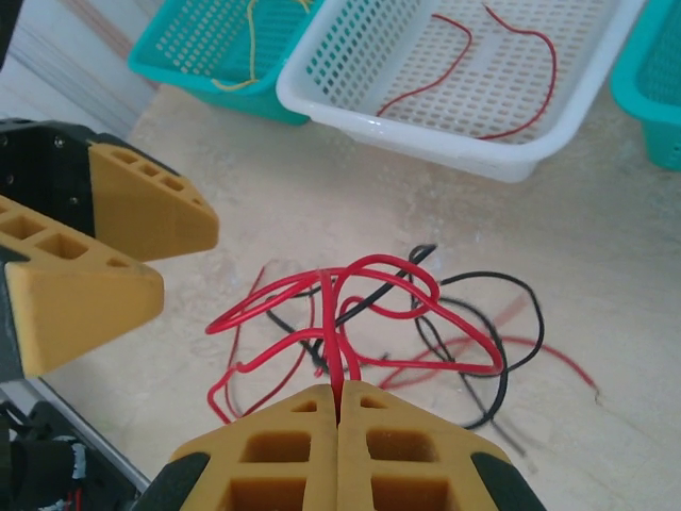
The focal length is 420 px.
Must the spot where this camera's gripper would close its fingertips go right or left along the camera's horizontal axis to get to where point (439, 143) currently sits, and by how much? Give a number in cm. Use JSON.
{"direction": "right", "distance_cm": 7.2}

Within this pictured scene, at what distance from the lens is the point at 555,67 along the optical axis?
1.303 ft

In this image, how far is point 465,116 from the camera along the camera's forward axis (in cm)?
41.7

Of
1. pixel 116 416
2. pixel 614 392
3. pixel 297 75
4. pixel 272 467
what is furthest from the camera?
pixel 116 416

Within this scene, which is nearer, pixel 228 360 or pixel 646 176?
pixel 646 176

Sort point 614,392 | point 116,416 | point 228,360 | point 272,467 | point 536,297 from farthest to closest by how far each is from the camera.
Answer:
point 116,416
point 228,360
point 536,297
point 614,392
point 272,467

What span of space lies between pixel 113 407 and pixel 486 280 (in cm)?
42.2

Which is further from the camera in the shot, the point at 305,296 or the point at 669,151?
the point at 305,296

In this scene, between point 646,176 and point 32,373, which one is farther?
point 646,176

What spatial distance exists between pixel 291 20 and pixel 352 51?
213 millimetres

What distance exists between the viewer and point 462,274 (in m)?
0.37

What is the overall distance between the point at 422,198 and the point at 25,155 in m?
0.32

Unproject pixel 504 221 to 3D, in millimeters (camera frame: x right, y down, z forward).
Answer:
(147, -27, 369)

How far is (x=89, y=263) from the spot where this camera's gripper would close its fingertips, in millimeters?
80

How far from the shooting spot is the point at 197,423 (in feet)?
1.36

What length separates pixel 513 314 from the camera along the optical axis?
1.108 feet

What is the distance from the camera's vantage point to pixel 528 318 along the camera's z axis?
0.33 meters

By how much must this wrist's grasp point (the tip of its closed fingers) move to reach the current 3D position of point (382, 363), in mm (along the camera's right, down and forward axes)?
(37, 61, 264)

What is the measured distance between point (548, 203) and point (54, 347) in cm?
36.3

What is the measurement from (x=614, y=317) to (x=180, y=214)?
30.9cm

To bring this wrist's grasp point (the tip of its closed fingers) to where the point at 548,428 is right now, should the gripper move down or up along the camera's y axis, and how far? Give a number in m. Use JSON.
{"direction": "down", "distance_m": 0.093}

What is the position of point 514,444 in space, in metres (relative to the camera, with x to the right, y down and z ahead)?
(0.129, 0.140, 0.304)

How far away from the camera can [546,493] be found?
286mm

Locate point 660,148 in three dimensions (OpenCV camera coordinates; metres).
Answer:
(0.234, -0.076, 0.301)

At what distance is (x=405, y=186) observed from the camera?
423 mm

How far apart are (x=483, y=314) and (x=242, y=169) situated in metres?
0.34

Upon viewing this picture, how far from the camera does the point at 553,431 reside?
0.977 ft
